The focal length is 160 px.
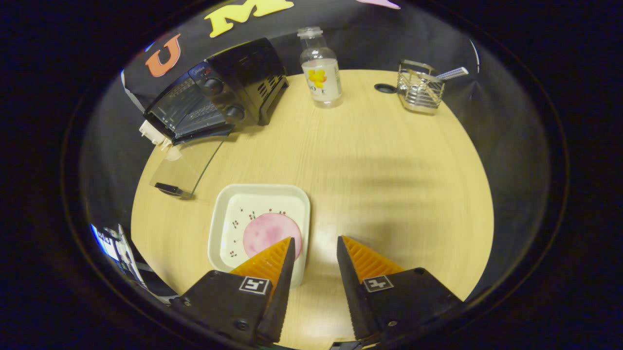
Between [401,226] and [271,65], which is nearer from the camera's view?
[401,226]

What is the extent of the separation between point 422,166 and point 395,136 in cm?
7.1

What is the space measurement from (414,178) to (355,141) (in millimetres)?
109

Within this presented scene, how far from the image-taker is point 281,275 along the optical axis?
0.269 feet

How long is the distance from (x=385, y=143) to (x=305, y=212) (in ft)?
0.534

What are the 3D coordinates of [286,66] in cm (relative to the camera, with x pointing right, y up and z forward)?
(-9.2, 45.5, 41.6)

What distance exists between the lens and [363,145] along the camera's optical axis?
8.74 inches

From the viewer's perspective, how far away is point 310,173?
218mm

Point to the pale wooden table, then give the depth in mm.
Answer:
(380, 160), 204 mm

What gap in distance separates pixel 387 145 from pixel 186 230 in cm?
40.2

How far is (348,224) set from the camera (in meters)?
0.172

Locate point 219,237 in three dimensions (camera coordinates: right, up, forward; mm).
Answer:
(-140, -103, 189)

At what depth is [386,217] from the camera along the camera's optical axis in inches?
6.51

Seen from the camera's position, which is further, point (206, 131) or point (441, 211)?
point (206, 131)

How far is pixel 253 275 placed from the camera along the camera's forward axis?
0.077 metres

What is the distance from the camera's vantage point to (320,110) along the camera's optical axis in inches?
11.26

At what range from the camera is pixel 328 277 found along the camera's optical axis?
14.5 cm
